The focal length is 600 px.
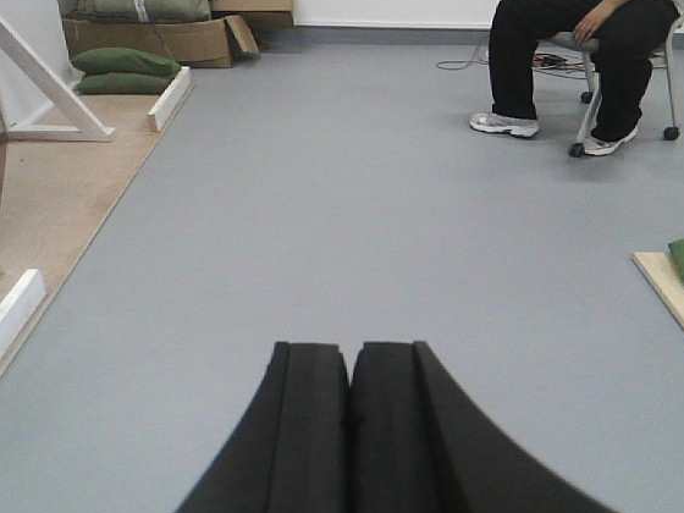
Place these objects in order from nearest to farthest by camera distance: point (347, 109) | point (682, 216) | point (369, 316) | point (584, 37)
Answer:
point (369, 316)
point (682, 216)
point (584, 37)
point (347, 109)

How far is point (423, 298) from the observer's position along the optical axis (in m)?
1.612

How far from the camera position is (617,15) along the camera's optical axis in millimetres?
2144

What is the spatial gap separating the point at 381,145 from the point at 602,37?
0.899m

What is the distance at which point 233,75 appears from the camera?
3.158 m

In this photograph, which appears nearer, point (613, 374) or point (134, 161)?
point (613, 374)

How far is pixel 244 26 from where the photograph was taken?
3322mm

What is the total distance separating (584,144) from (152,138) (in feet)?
5.664

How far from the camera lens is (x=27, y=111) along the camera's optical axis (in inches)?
98.54

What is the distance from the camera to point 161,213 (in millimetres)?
1957

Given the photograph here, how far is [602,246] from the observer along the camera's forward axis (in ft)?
6.053

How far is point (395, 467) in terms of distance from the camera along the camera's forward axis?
0.344 feet

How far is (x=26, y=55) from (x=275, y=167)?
97.7 cm

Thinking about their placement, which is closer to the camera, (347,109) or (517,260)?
(517,260)

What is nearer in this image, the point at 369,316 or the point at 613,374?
the point at 613,374

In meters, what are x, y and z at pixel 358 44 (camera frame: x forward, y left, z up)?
(3.696, -0.102, 1.318)

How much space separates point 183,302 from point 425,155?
3.943ft

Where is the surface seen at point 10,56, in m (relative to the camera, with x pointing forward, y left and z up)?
(2.189, 1.200, 0.725)

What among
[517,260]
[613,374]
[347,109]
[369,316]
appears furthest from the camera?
[347,109]

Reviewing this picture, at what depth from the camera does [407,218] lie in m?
1.965

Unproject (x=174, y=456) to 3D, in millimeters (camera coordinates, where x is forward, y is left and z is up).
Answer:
(1186, 320, -380)

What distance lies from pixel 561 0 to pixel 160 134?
168.0 cm

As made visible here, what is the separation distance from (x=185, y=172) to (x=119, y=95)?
0.873m
